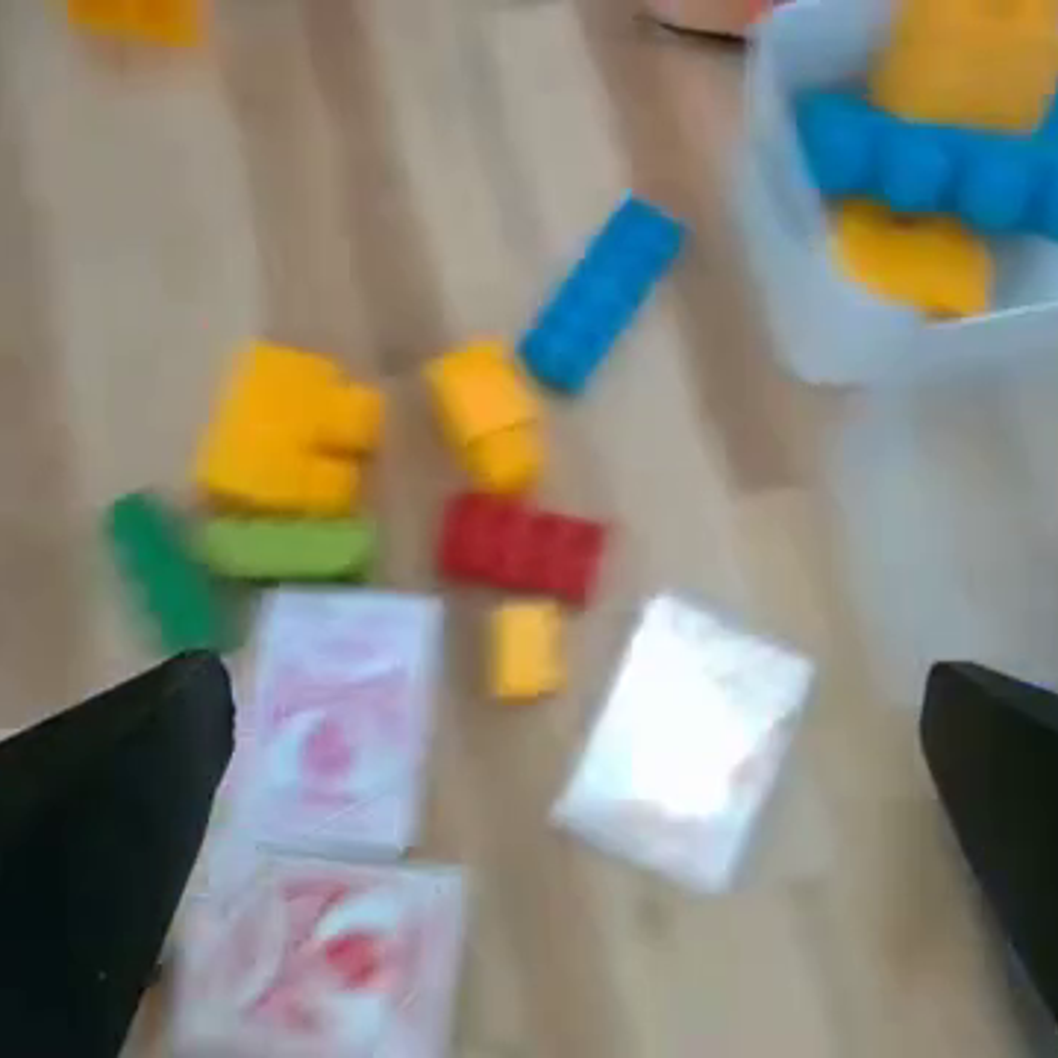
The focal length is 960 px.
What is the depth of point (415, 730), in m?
0.348
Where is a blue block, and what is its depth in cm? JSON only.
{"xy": [601, 289], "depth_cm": 41.0}
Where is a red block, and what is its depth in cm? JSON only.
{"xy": [521, 551], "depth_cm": 36.6}
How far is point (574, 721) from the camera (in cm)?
36.8
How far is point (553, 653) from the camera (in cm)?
34.8
